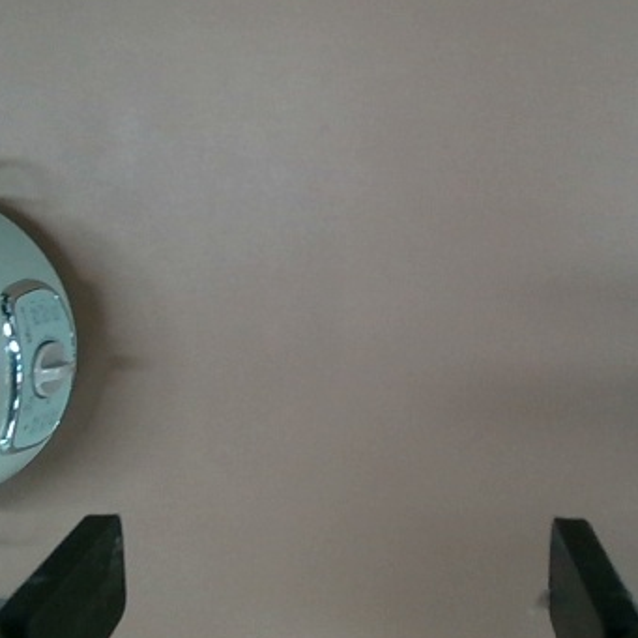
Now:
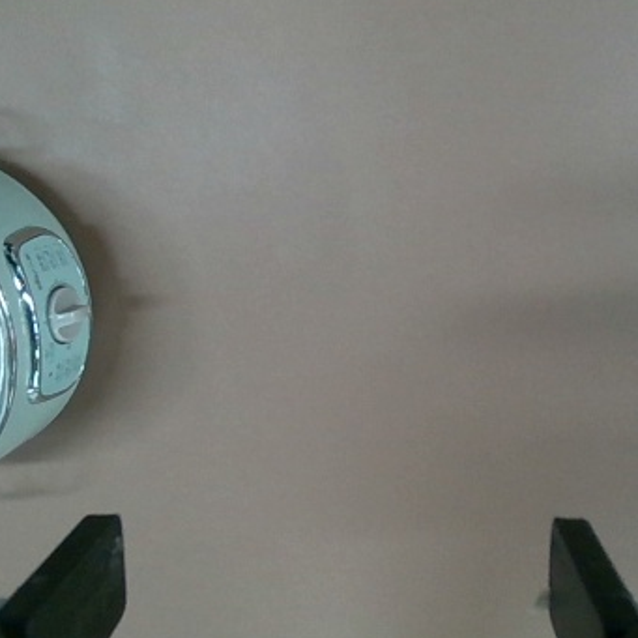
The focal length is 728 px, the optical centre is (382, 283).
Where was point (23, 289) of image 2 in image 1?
[12, 338]
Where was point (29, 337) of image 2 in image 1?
[10, 387]
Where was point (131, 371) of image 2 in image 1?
[105, 430]
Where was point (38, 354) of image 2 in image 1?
[17, 405]
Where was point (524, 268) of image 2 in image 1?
[504, 377]
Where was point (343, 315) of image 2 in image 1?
[322, 400]
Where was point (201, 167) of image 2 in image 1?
[203, 240]
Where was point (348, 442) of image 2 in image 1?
[311, 528]
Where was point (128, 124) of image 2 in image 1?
[139, 190]
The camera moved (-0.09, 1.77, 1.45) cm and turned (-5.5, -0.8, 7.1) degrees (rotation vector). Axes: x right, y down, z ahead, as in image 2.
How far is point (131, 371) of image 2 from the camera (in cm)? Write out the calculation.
Match in image 1: (105, 430)
Lens distortion: small
Without the rotation = (105, 430) rotated by (5.5, 0.8, -7.1) degrees = (137, 390)
Parallax in y = 390 - 371 = 19 px
Pixels from centre = 390 - 283 = 107 px
Depth = (focal length * move down - pixels from centre * move ahead) / parallax = (728 * 1.77 - 107 * 1.45) / 19 = (1288.56 - 155.15) / 19 = 1133.41 / 19 = 59.7 cm
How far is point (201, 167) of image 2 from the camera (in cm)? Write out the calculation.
Match in image 1: (203, 240)
Lens distortion: small
Without the rotation = (203, 240) rotated by (5.5, 0.8, -7.1) degrees = (204, 192)
Parallax in y = 192 - 167 = 25 px
Pixels from centre = 192 - 283 = -91 px
Depth = (focal length * move down - pixels from centre * move ahead) / parallax = (728 * 1.77 - (-91) * 1.45) / 25 = (1288.56 - (-131.95)) / 25 = 1420.51 / 25 = 56.8 cm
